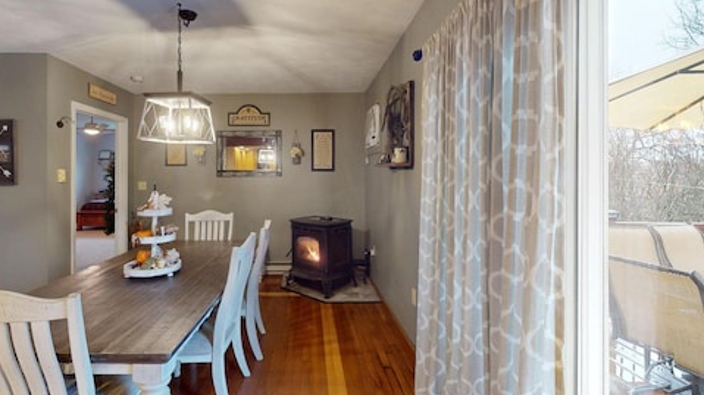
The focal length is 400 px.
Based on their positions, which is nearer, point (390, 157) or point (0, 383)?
point (0, 383)

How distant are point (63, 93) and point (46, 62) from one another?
32 centimetres

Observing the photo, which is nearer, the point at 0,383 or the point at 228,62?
the point at 0,383

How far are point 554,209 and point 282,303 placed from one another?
325cm

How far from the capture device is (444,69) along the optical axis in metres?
2.08

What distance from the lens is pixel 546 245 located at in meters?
1.31

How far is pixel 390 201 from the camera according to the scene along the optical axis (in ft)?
12.7

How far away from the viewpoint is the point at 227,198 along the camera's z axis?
17.3ft

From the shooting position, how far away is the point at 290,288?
178 inches

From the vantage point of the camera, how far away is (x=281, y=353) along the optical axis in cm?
284

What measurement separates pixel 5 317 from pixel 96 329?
37 centimetres

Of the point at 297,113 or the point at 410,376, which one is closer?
the point at 410,376

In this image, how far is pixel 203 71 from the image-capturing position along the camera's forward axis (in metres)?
4.17

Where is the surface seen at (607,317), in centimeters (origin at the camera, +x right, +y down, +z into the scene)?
(84, 41, 141)

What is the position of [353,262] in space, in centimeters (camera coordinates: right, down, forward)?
(0, 80, 484)

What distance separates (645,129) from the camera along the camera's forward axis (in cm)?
134

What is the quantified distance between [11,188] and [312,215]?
3.34 metres

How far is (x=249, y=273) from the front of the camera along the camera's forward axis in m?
2.39

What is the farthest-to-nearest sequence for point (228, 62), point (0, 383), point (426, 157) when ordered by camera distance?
point (228, 62) → point (426, 157) → point (0, 383)

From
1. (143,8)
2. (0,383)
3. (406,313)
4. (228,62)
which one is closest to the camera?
(0,383)

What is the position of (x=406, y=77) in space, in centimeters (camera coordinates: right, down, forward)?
(41, -95, 326)

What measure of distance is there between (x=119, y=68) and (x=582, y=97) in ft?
13.8

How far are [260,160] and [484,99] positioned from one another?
4.06m
